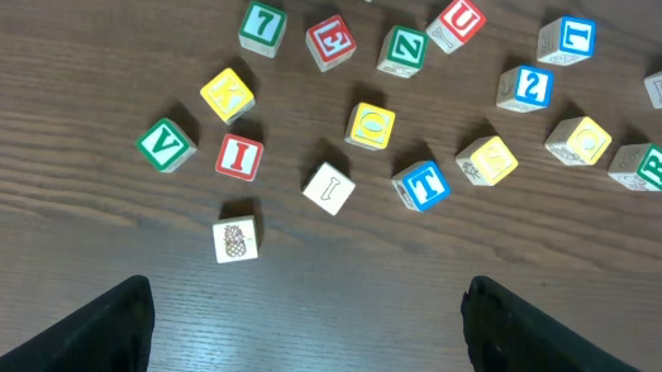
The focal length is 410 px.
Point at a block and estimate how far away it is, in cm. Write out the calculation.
Pixel: (486, 161)
Edge pixels: (466, 176), (506, 147)
Apparent size = sqrt((506 - 466)^2 + (176 - 147)^2) = 49 px
Actual size: about 3.9 cm
Depth = focal length * actual size / apparent size = 410 * 3.9 / 49 = 32.6 cm
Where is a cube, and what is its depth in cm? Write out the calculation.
Pixel: (565, 48)
Edge pixels: (566, 17), (566, 65)
Apparent size = 65 - 17 = 48 px
Actual size: about 4.0 cm
Depth = focal length * actual size / apparent size = 410 * 4.0 / 48 = 34.2 cm
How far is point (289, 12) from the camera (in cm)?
35.0
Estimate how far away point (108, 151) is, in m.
0.333
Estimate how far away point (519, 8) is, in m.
0.366
